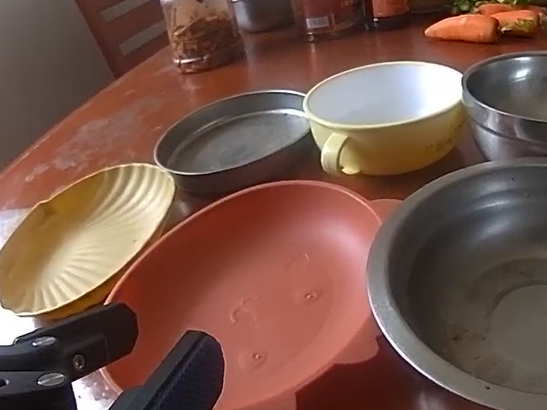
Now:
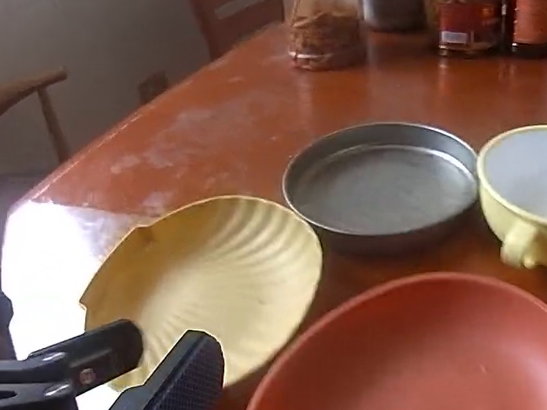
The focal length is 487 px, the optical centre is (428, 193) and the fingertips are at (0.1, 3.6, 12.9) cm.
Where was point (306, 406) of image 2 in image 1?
[155, 303]
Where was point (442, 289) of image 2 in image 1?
[265, 195]
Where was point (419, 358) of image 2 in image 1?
[249, 254]
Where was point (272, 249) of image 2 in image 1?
[146, 200]
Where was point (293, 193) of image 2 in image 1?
[165, 160]
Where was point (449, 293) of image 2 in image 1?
[271, 197]
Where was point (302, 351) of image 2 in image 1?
[148, 259]
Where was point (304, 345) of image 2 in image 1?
[149, 254]
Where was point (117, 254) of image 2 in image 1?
[23, 227]
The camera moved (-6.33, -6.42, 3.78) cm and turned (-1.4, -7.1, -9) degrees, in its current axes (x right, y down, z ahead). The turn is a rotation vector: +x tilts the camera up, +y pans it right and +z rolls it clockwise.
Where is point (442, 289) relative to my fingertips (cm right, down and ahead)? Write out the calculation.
Same point in image 1: (265, 195)
Lens distortion: small
Without the rotation = (265, 195) rotated by (1.4, 7.1, 9) degrees = (332, 163)
Disparity in y = 163 - 289 = -126 px
Pixels from centre = 163 - 193 = -30 px
Depth = (focal length * move down - pixels from centre * move ahead) / disparity = (487 * (-6.42) - (-30) * 3.78) / (-126) = (-3126.54 - (-113.4)) / (-126) = -3013.14 / (-126) = 23.9 cm
Right of the camera = (x - centre x) * depth / focal length = (442 - 428) * 23.9 / 487 = 0.7 cm
Down from the camera = (y - centre y) * depth / focal length = (289 - 193) * 23.9 / 487 = 4.7 cm
From the fingertips = (right, down, depth) - fingertips = (0.7, 4.7, 23.9) - (0.1, 3.6, 12.9) = (0.6, 1.1, 11.0) cm
Between the fingers? no
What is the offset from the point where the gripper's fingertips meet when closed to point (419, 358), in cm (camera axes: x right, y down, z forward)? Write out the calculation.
Same point in image 1: (249, 254)
Lens distortion: small
Without the rotation = (249, 254) rotated by (1.4, 7.1, 9) degrees = (309, 217)
Disparity in y = 217 - 358 = -141 px
Pixels from centre = 217 - 193 = 24 px
Depth = (focal length * move down - pixels from centre * move ahead) / disparity = (487 * (-6.42) - 24 * 3.78) / (-141) = (-3126.54 - 90.72) / (-141) = -3217.26 / (-141) = 22.8 cm
Right of the camera ~ -0.5 cm
Down from the camera ~ 8.0 cm
From the fingertips = (right, down, depth) - fingertips = (-0.5, 8.0, 22.8) - (0.1, 3.6, 12.9) = (-0.6, 4.4, 9.9) cm
Between the fingers? no
